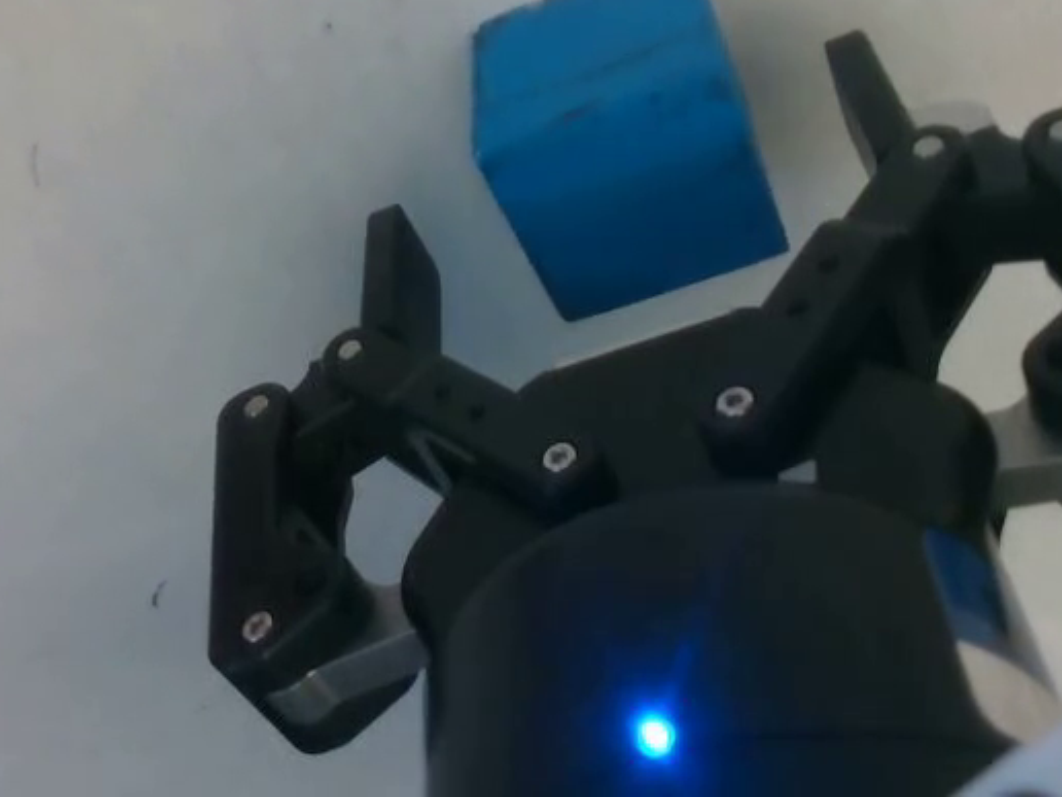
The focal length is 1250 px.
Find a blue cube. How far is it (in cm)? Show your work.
Position in the image: (618, 157)
Edge pixels: (489, 184), (741, 93)
Size in pixels = √((741 - 489)² + (184 - 93)²) = 268 px
Physical size ≈ 5.0 cm
Depth = focal length × physical size / size in pixels = 1250 × 5.0 / 268 = 23.3 cm
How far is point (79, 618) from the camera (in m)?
0.42
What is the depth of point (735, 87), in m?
0.23
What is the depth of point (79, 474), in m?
0.38
